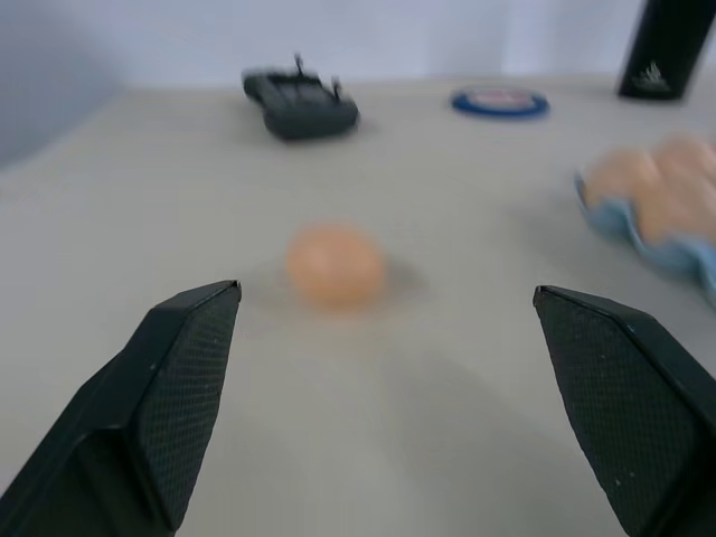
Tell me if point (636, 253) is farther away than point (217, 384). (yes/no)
Yes.
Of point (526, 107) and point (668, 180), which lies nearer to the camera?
Point (668, 180).
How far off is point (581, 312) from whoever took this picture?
0.083 m.
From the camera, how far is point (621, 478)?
0.070 m.
